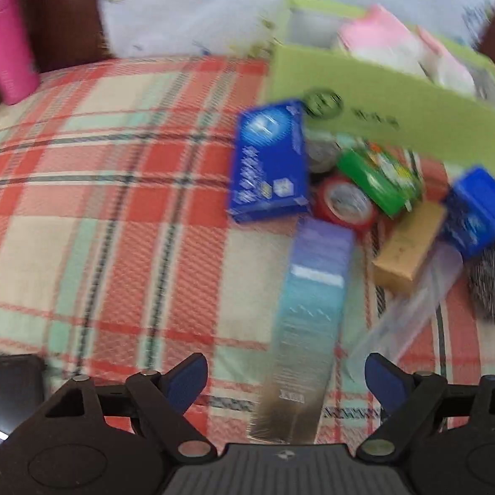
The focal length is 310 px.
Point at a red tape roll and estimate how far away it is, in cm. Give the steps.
Pixel: (342, 203)
Opposite edges: (317, 192), (377, 214)
Size in pixels = √((377 - 317)² + (214 - 192)²) = 64 px
Physical size ≈ 4.8 cm
Depth = focal length · physical size / size in pixels = 310 · 4.8 / 64 = 23.2 cm
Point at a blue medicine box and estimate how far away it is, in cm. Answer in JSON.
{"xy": [269, 173], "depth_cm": 21.1}
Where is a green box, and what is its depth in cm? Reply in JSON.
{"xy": [363, 99], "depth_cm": 22.8}
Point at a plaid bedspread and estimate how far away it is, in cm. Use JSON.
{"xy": [100, 254], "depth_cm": 20.0}
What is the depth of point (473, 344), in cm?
21.7
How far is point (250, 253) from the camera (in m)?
0.218
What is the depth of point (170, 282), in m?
0.202
